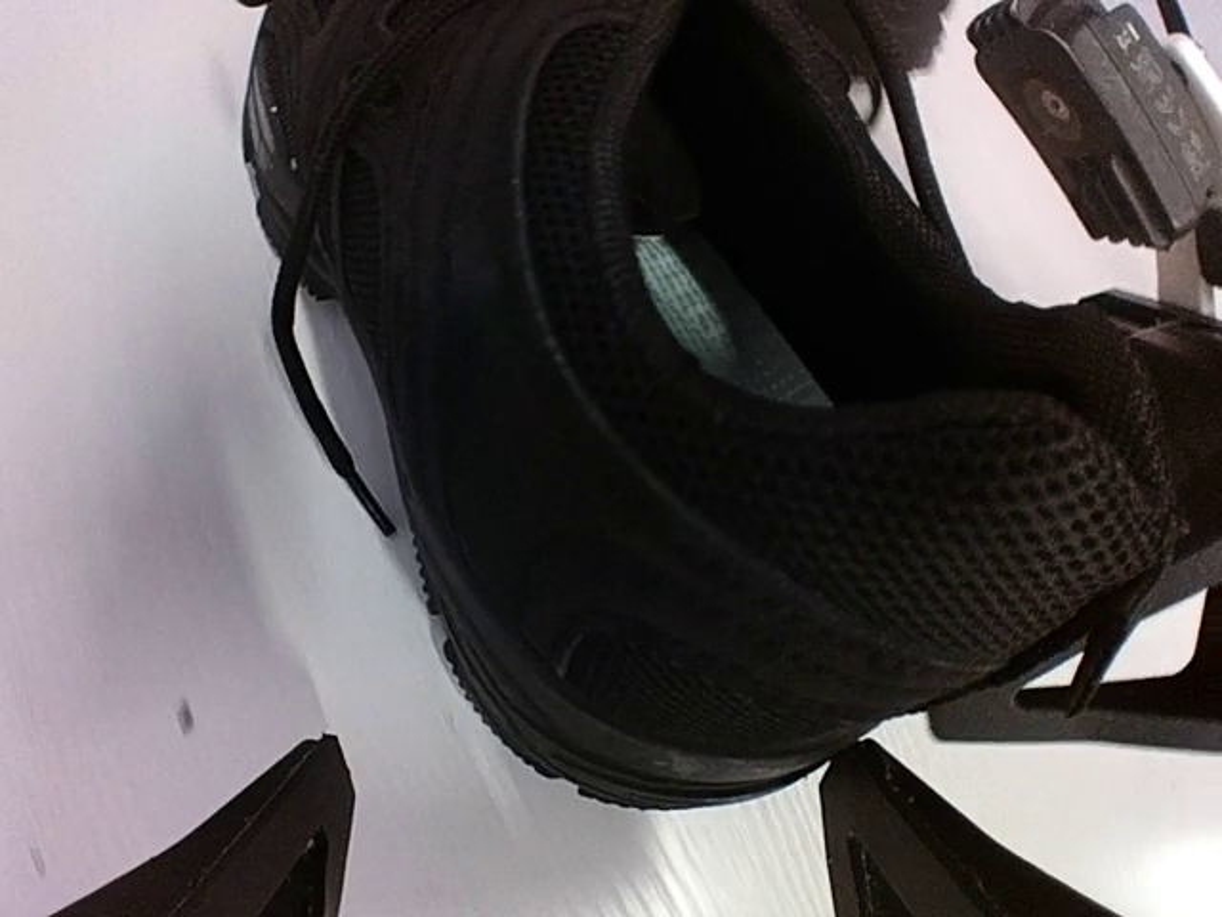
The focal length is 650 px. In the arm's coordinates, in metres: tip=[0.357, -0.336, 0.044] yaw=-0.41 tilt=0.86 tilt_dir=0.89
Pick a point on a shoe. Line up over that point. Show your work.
Shoe: pixel (833, 533)
Spot straight below the gripper: (538, 751)
Error right in the picture ≈ 0.002 m
Error up in the picture ≈ 0.026 m
Picture right, in the arm's axes = (cos(yaw), sin(yaw)) = (cos(-0.41), sin(-0.41)) = (0.917, -0.399)
Picture up, in the arm's axes = (-sin(yaw), cos(yaw)) = (0.399, 0.917)
Move = error right · picture right + error up · picture up = 0.002 · (0.917, -0.399) + 0.026 · (0.399, 0.917) = (0.012, 0.023) m
Goal = tip + move = (0.357, -0.336) + (0.012, 0.023) = (0.369, -0.313) m
Length of the move = √(0.012² + 0.023²) = 0.026 m
Lined up to begin with (within 0.02 m)? 0.026 ≥ 0.02, so no
